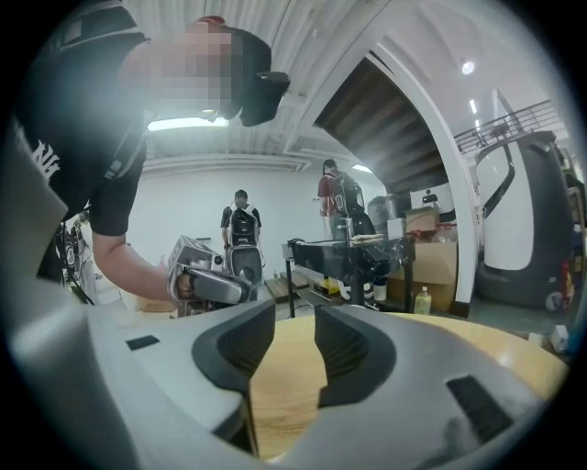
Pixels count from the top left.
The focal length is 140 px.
Seen from the camera, point (402, 175) lies at a depth of 6.7 ft.
Seen from the camera, point (348, 289) lies at a depth of 3.3 ft.
Seen from the camera, point (185, 171) lies at a depth of 7.7 ft.
Seen from the camera, the dark bench at pixel (353, 247) lies at a depth of 1.6 ft.
Seen from the camera, point (201, 310) lies at a depth of 0.6 ft.
